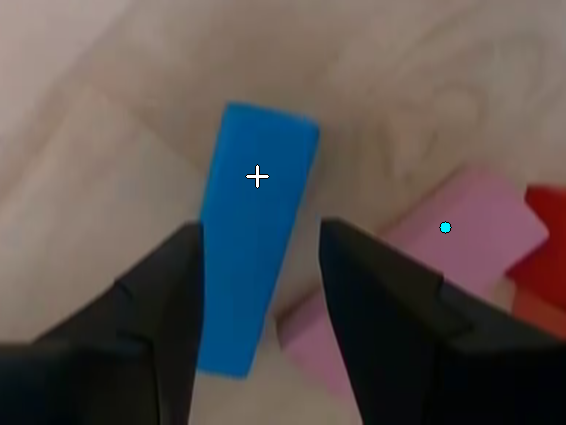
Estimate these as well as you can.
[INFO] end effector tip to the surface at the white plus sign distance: 18 mm
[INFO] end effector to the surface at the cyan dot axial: 13 mm
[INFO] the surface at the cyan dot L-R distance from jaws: right: 50 mm
